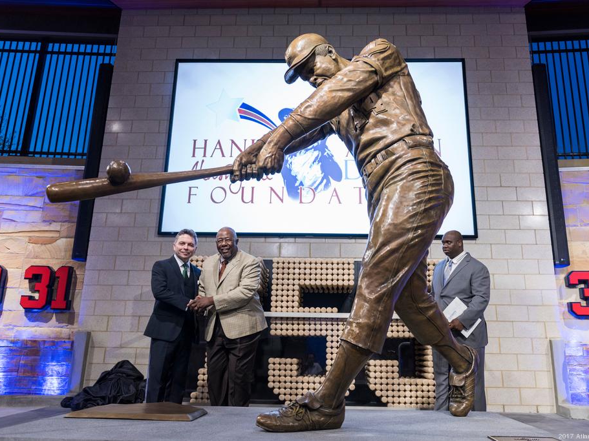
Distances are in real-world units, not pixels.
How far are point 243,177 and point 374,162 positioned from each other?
643 millimetres

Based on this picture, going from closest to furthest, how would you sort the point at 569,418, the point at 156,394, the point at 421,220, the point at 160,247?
1. the point at 421,220
2. the point at 156,394
3. the point at 569,418
4. the point at 160,247

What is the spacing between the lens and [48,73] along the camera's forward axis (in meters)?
7.94

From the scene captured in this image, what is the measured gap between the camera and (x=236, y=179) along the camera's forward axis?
231 cm

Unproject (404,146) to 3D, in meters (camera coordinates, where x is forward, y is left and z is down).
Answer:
(2.27, -0.52, -0.35)

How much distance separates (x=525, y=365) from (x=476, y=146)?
2.97m

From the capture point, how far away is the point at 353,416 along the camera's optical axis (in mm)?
2629

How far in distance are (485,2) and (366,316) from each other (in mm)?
6882

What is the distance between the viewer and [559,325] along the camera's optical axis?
19.9 feet

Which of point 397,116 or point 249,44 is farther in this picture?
point 249,44

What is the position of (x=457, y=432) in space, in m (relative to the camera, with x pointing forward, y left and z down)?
(1.99, -0.68, 0.89)

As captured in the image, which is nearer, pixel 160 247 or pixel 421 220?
pixel 421 220

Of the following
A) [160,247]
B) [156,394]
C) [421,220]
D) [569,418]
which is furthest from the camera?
[160,247]

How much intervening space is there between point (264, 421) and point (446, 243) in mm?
3514

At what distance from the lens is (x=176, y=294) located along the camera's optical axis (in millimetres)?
4672

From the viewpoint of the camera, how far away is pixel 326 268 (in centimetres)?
518

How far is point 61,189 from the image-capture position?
214 cm

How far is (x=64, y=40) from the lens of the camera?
8.05 metres

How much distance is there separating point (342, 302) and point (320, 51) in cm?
355

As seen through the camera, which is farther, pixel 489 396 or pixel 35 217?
pixel 35 217

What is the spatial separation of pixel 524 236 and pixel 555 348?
1447 millimetres

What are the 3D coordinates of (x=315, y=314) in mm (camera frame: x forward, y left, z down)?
(4958, -215, 971)

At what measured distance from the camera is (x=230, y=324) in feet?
14.6
